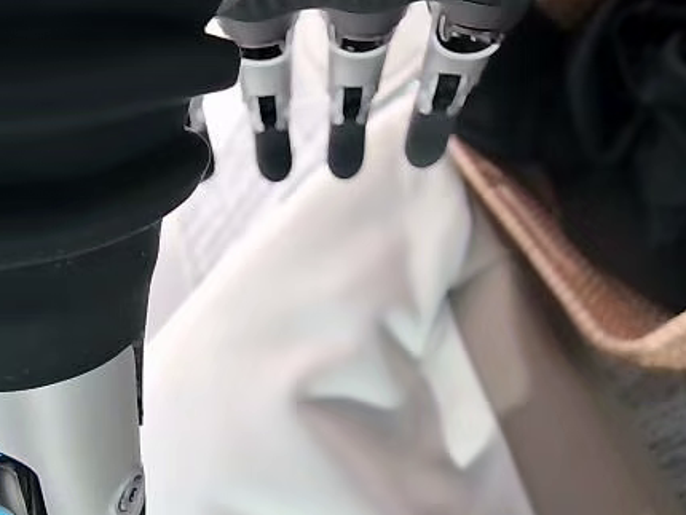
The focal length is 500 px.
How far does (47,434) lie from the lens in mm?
81

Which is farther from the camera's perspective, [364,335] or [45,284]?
[364,335]

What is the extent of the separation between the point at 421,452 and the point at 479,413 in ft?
0.159

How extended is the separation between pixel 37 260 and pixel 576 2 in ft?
1.579

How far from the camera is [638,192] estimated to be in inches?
15.48

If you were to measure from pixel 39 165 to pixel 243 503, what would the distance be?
29.0 centimetres

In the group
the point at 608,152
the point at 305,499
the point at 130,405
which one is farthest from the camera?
the point at 608,152

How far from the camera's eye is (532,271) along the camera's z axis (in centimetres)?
41.0

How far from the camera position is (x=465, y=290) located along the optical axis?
0.407 metres

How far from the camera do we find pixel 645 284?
0.385 metres

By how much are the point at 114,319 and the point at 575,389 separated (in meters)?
0.356

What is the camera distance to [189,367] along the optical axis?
0.359 metres

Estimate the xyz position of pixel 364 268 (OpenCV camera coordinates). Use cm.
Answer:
(1.7, 0.9, 39.7)

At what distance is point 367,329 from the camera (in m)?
0.373

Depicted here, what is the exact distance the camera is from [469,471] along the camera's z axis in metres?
0.345

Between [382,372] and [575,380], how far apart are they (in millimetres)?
131

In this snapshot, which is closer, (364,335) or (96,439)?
(96,439)

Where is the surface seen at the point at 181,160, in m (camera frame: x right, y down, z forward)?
(-0.024, -0.015, 0.074)

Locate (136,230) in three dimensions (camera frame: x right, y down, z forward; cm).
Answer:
(-2.9, -0.4, 6.9)

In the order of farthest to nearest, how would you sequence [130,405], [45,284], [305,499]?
1. [305,499]
2. [130,405]
3. [45,284]

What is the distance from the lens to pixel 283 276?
39.1 cm

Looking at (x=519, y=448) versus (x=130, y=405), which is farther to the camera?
(x=519, y=448)

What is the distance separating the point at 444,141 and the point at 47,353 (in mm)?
125
